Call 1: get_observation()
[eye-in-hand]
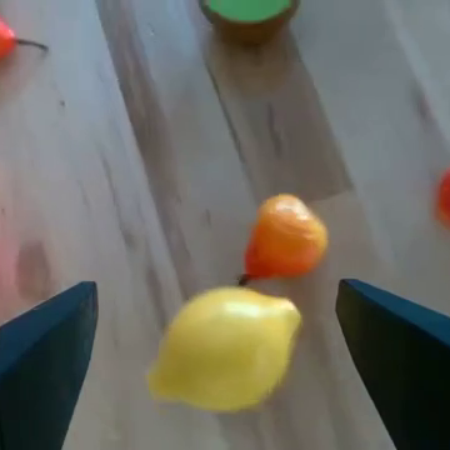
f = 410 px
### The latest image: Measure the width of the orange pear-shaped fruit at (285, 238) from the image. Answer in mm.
29 millimetres

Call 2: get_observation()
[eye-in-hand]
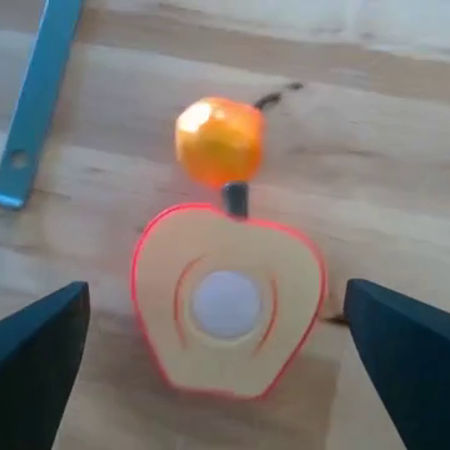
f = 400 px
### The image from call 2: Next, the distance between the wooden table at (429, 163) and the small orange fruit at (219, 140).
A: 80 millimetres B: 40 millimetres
A

